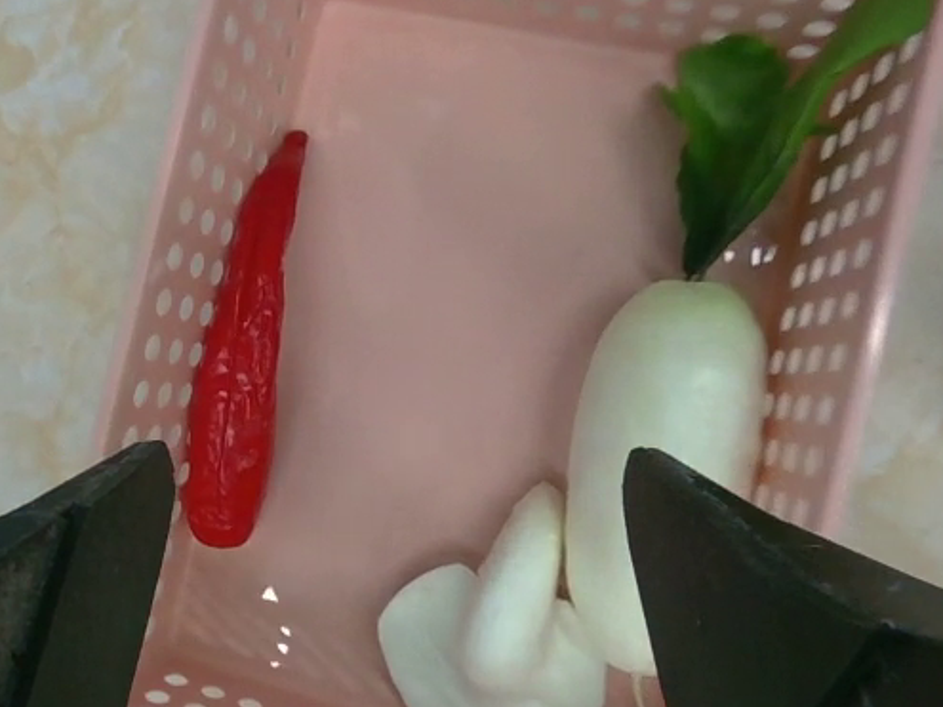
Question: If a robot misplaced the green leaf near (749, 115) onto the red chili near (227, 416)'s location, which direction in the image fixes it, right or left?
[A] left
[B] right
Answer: [B] right

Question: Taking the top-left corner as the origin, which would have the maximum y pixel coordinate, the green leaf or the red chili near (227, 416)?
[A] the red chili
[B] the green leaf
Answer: [A] the red chili

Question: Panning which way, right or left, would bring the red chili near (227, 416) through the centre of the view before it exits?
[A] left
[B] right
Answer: [A] left

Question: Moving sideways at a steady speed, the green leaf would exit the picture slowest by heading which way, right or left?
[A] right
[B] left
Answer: [B] left

